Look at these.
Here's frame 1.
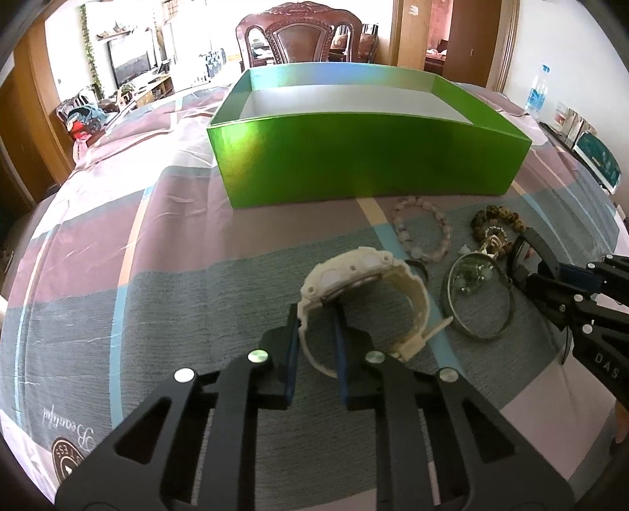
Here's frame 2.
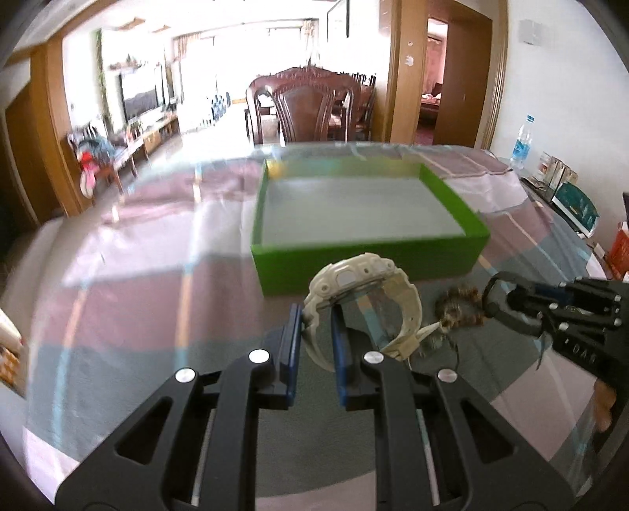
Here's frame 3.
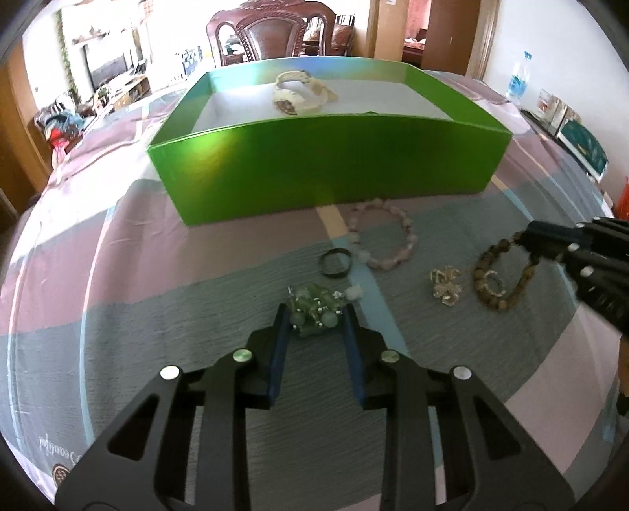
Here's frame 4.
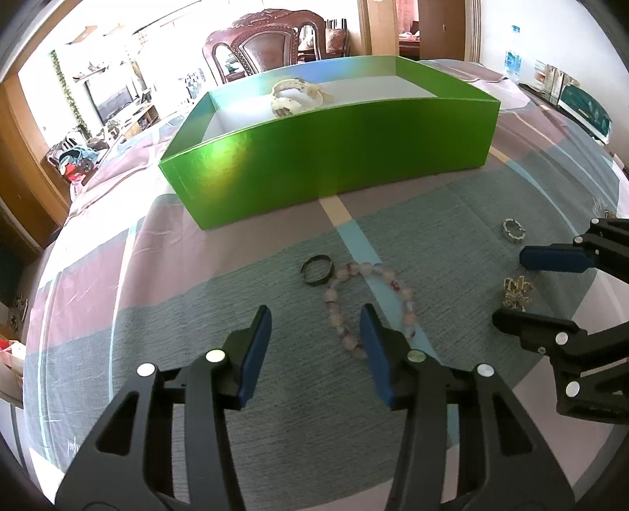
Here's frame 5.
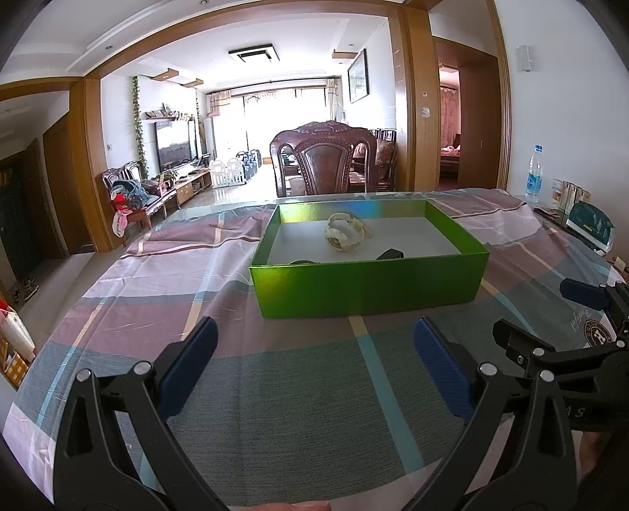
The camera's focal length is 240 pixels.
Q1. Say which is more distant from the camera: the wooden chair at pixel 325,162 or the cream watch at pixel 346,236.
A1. The wooden chair

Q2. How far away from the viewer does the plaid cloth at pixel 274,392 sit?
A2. 0.186 meters

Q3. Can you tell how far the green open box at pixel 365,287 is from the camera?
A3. 0.247 meters

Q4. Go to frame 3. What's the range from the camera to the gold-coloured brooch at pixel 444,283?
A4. 0.128 meters

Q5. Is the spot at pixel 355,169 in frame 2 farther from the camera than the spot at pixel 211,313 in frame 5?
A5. Yes

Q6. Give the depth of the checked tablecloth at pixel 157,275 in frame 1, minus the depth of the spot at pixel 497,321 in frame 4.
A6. 0.037 meters

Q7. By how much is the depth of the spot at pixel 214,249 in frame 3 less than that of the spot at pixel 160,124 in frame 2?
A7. 2.985 meters

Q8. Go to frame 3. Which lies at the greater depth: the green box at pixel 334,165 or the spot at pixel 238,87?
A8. The spot at pixel 238,87

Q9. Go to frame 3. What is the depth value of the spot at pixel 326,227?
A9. 0.167 meters

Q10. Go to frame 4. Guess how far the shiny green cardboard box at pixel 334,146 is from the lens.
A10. 0.150 meters

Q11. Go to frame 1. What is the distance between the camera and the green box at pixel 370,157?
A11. 0.157 meters

